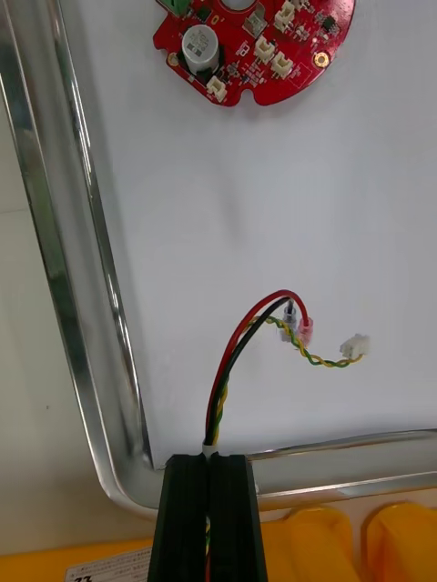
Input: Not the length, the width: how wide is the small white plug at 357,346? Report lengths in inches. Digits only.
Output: 0.7
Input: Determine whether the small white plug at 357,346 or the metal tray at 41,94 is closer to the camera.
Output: metal tray
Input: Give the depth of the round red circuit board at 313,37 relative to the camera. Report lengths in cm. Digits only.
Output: 16.3
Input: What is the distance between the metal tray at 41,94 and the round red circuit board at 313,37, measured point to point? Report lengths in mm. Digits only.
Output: 128
